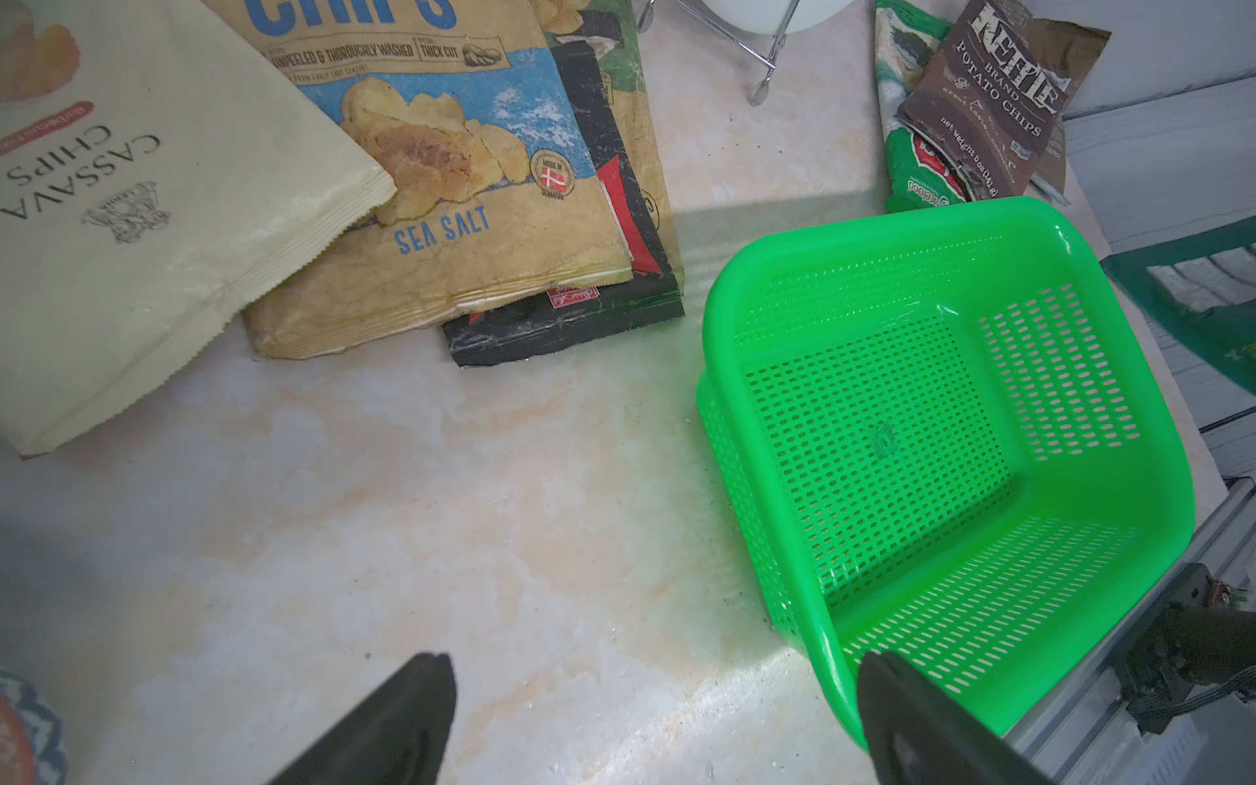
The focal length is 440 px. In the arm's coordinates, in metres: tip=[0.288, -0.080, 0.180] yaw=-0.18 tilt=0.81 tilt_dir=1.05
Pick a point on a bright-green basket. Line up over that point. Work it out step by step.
Bright-green basket: at (884, 224)
Going straight down, the gripper lands at: (542, 595)
Offset right in the image ≈ 0.177 m
Offset up in the image ≈ 0.200 m
Image right, in the arm's axes = (cos(yaw), sin(yaw)) = (cos(-0.18), sin(-0.18)) = (0.984, -0.179)
Image up, in the arm's axes = (-sin(yaw), cos(yaw)) = (0.179, 0.984)
Move = offset right * image right + offset up * image up = 0.177 * (0.984, -0.179) + 0.200 * (0.179, 0.984) = (0.210, 0.165) m
Goal = tip + move = (0.288, -0.080) + (0.210, 0.165) = (0.498, 0.085) m
Length of the move = sqrt(0.210^2 + 0.165^2) = 0.267 m
Lined up before the move (within 0.02 m)? 0.267 >= 0.02, so no
